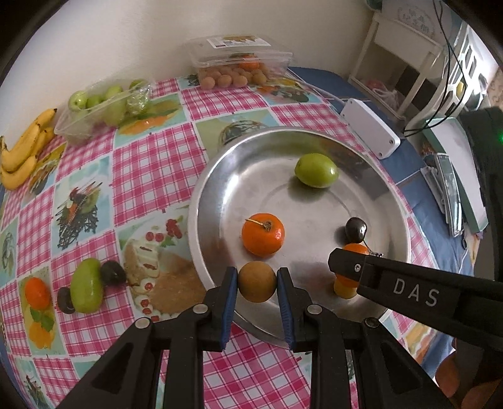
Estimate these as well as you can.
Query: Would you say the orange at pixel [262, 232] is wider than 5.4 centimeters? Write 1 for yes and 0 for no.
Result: 0
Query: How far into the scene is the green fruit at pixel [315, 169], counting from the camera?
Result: 19.2 centimeters
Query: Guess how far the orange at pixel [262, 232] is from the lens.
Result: 15.6 centimeters
